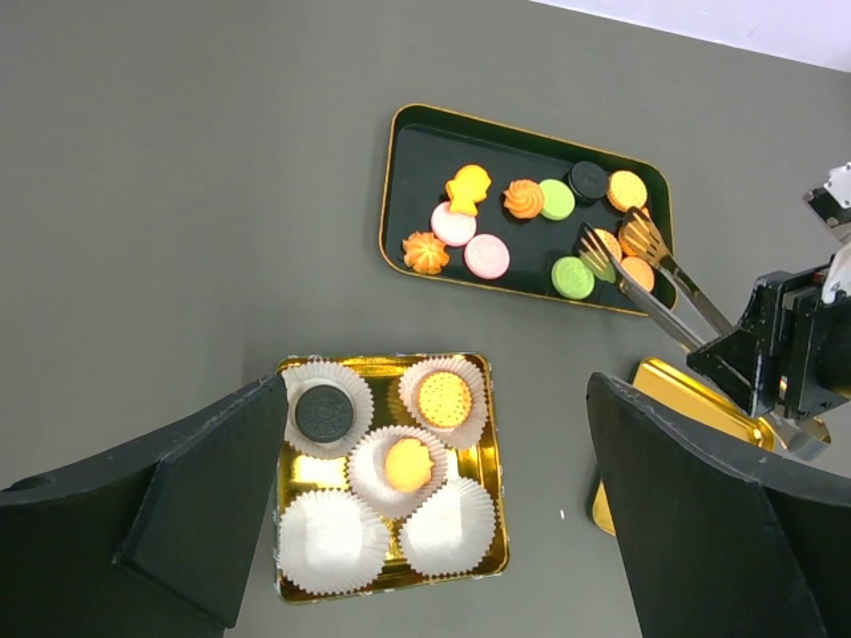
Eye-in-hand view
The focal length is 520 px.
I want to know how far the cookies is from the camera. (in cm) No need to be exact.
Answer:
roughly 50 centimeters
one of the cookies how wide
(in cm) No need to be exact.
Answer:
roughly 4 centimeters
The black tray at (396, 173) and the gold box at (495, 465): distance (cm)? No need to be exact.
Answer:
roughly 29 centimeters
Depth reading at the gold box (cm)? No need to be exact.
Answer:
roughly 41 centimeters
